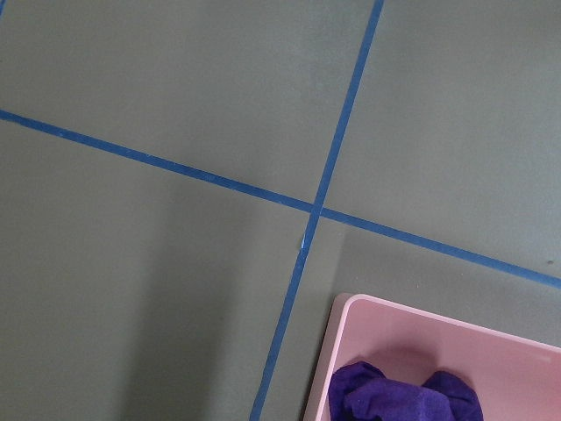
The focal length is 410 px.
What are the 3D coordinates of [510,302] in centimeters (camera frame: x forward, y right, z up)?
(43.2, 24.4, -9.9)

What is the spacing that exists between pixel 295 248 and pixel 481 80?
0.922 ft

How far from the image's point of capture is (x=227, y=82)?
0.45m

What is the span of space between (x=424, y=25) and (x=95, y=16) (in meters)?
0.37

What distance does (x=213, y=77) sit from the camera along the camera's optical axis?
44.7 centimetres

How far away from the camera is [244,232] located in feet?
1.42

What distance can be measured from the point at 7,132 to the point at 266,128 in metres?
0.28

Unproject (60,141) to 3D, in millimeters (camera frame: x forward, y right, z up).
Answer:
(436, -237, 73)

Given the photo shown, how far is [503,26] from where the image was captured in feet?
1.51

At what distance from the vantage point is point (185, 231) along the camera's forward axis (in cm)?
42.9

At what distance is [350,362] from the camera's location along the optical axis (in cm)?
41.9

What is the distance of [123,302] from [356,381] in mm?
250

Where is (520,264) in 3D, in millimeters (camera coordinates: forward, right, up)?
(436, 257, -60)

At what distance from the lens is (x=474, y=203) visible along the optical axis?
0.44 meters

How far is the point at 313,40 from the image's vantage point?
454mm

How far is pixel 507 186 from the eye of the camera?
0.44m

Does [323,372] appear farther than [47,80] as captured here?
No

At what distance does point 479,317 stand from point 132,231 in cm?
37.9

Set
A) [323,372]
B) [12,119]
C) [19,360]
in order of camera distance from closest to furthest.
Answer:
[323,372] → [19,360] → [12,119]

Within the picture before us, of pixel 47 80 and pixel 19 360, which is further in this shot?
pixel 47 80

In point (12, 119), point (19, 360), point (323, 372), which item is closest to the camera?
point (323, 372)

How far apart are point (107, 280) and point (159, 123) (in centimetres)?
17.5
